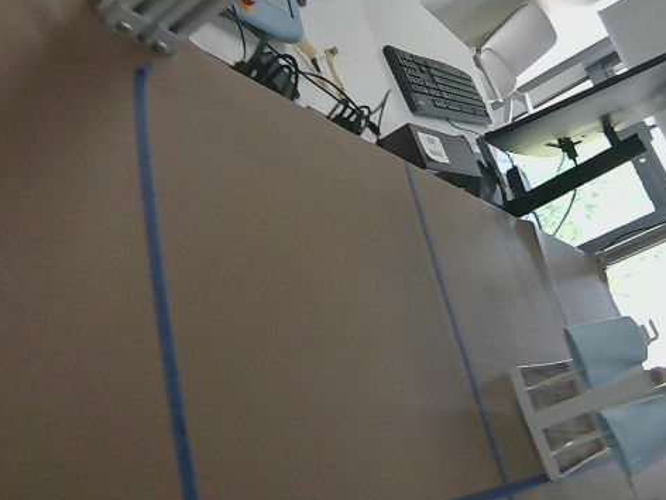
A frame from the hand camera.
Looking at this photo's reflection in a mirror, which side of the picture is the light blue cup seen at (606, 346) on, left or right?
left

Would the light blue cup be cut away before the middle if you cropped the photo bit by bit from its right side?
yes

